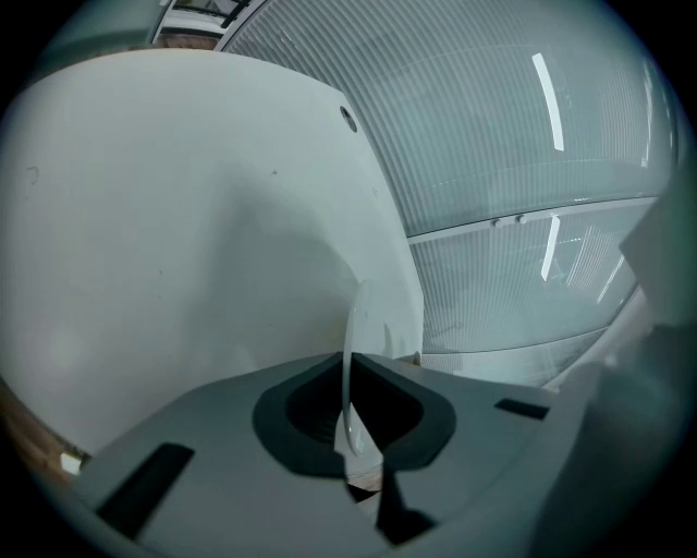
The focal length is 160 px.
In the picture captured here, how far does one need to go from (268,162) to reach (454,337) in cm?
128.3

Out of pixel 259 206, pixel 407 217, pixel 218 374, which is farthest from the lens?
pixel 407 217

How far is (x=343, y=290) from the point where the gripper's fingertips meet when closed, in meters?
0.075

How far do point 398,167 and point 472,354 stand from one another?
142.6 centimetres

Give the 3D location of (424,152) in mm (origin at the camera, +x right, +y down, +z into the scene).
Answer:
(224, -374, 395)

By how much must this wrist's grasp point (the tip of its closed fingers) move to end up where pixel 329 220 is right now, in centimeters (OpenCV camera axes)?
(-2.8, -11.3, 5.5)

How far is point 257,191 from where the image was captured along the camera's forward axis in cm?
9.7

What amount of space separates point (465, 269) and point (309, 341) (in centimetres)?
74.3

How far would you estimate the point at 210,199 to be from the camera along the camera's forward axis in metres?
0.071

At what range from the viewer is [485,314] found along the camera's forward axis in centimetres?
76.0

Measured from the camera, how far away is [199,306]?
0.064 m

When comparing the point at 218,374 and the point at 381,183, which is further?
the point at 381,183

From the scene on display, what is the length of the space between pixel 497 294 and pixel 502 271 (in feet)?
0.506

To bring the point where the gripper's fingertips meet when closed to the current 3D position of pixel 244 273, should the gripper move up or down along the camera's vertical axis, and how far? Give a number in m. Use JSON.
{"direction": "up", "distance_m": 0.056}

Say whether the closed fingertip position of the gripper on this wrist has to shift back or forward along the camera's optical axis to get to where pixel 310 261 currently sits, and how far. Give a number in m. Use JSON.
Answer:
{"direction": "forward", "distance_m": 0.026}

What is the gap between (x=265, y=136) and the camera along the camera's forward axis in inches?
3.94

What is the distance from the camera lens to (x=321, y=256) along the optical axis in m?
0.149

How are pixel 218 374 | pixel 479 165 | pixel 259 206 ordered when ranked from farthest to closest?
pixel 479 165 → pixel 259 206 → pixel 218 374

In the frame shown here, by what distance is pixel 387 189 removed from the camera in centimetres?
40.8

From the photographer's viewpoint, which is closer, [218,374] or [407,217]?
[218,374]

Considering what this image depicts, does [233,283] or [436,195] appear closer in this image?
[233,283]

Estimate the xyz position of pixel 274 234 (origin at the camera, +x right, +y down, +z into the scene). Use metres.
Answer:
(-0.052, -0.030, 0.108)

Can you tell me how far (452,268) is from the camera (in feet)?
2.119

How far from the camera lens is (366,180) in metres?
0.279

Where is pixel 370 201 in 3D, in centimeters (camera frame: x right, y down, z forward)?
(4.0, -13.9, 28.1)

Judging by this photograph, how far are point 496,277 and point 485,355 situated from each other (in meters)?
0.890

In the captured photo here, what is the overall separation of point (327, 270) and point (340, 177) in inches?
5.25
